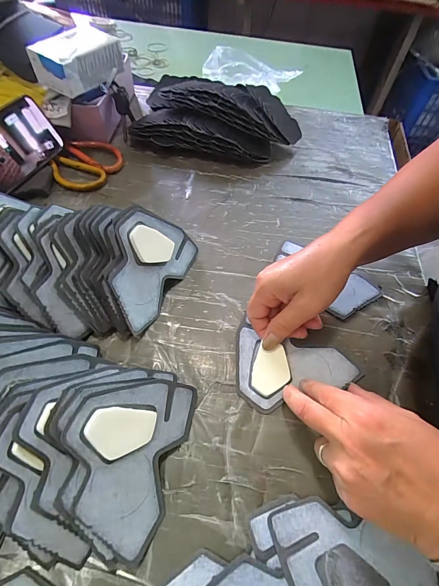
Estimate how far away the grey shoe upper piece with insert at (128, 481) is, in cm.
23.9
